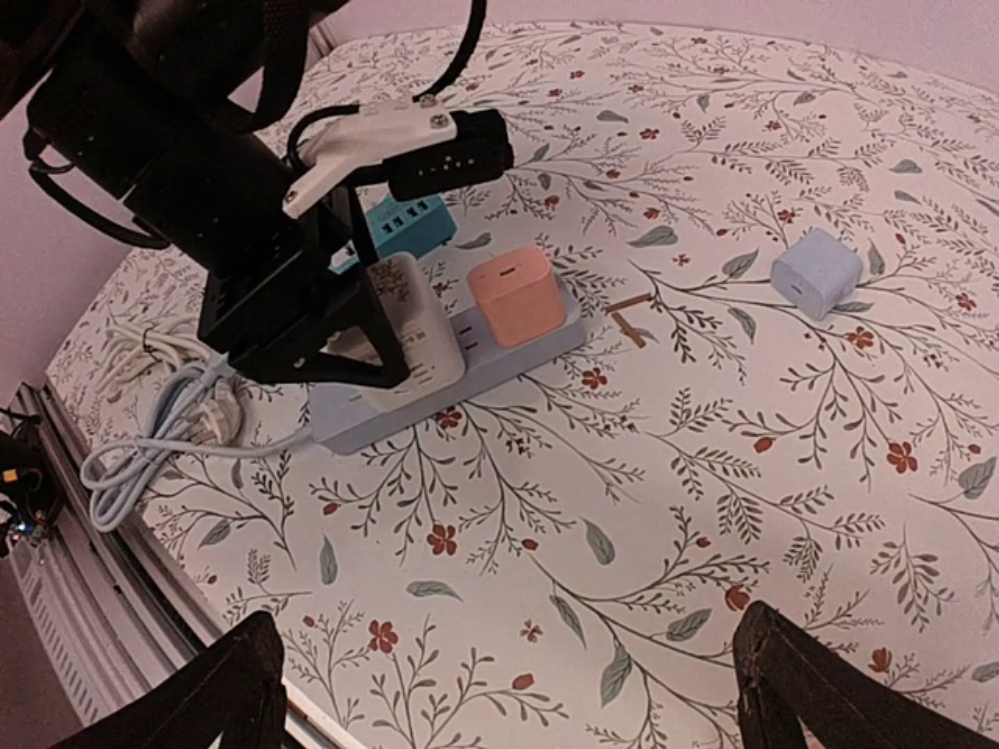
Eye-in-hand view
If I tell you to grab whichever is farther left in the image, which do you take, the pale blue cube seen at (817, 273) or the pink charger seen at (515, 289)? the pink charger
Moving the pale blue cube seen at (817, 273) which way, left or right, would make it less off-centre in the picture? left
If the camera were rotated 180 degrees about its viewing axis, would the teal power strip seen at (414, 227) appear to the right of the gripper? yes
